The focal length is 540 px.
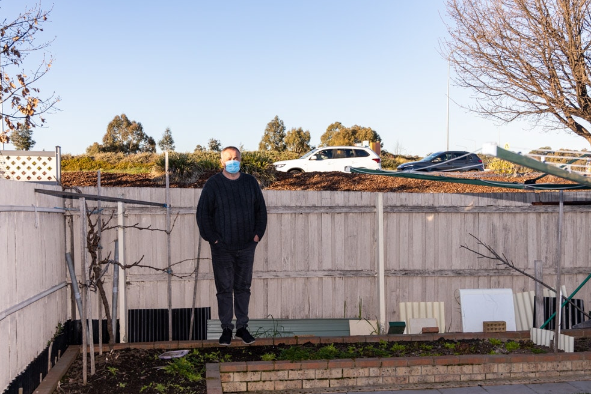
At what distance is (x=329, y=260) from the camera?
6695 mm

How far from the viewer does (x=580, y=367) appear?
17.9 feet

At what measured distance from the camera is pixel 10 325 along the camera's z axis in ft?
13.0

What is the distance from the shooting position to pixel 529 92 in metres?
11.8

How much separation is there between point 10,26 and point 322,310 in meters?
6.96

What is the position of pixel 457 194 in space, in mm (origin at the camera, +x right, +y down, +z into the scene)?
(2081, -35, 6870)

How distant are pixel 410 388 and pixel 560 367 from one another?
1.67m

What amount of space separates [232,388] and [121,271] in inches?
86.9

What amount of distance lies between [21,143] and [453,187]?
1207 inches

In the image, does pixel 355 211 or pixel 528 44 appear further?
pixel 528 44

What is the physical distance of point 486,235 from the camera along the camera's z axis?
22.8 feet

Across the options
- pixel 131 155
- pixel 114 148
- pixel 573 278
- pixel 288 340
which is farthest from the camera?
pixel 114 148

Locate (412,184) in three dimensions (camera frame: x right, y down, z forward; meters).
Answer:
(2.69, -0.30, 12.29)

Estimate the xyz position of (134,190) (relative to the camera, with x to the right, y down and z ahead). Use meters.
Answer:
(-1.90, -0.08, 6.33)

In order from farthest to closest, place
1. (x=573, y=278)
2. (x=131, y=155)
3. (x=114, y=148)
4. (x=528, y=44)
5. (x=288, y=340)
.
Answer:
(x=114, y=148)
(x=131, y=155)
(x=528, y=44)
(x=573, y=278)
(x=288, y=340)

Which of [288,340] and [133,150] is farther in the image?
[133,150]

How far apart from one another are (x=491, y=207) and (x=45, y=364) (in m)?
5.40

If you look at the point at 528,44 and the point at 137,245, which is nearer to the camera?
the point at 137,245

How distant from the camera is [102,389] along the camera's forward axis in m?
4.53

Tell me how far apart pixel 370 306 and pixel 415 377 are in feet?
5.38

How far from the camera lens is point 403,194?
6722mm

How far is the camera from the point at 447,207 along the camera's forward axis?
6.86 m

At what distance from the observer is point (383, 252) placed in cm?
673
